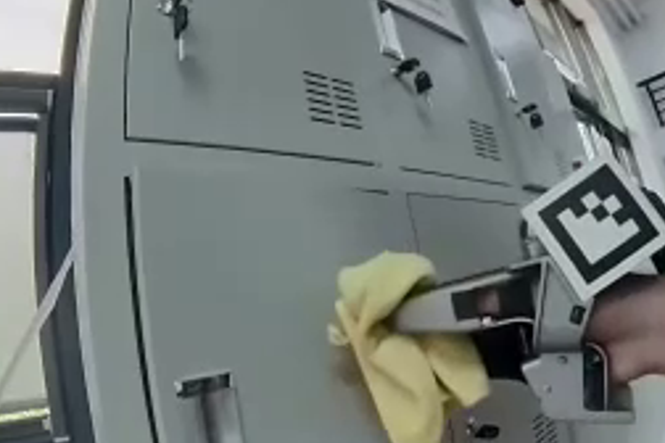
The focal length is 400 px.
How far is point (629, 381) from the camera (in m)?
0.22
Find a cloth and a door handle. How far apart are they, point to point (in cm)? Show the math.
Cloth: pixel (394, 349), depth ≈ 28.9 cm
Door handle: pixel (207, 425), depth ≈ 24.9 cm
Difference across the image ≈ 13.7 cm
Depth difference = 28.9 - 24.9 = 4.0 cm
Distance = sqrt(difference across the image^2 + depth difference^2) = sqrt(13.7^2 + 4.0^2) = 14.3 cm
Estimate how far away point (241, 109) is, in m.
0.34
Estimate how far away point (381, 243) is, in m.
0.41
